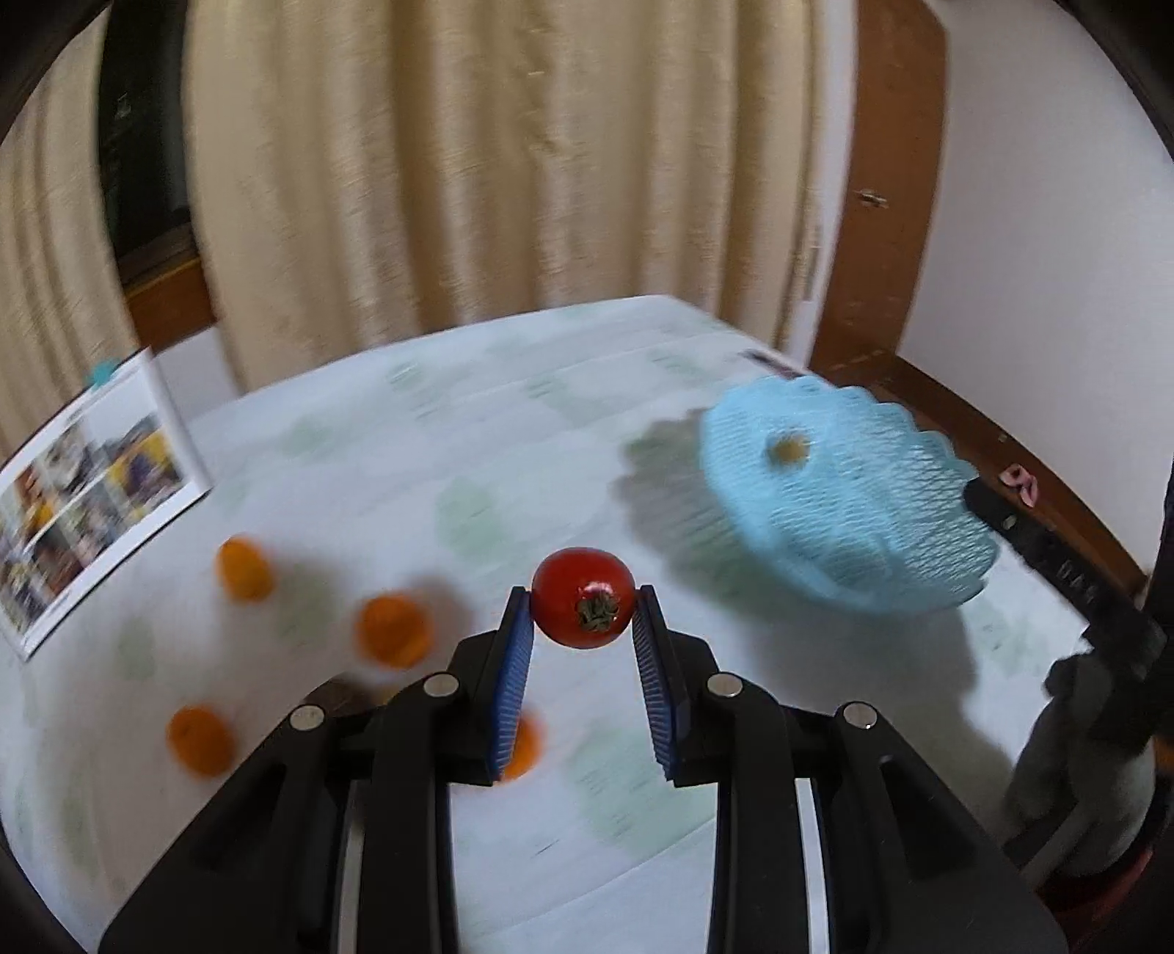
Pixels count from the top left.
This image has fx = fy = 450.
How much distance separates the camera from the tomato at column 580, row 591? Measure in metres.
~0.114 metres
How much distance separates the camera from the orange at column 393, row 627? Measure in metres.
~0.190 metres
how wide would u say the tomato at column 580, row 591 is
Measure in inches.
~1.1 inches
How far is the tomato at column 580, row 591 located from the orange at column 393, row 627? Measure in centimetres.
~12.2 centimetres
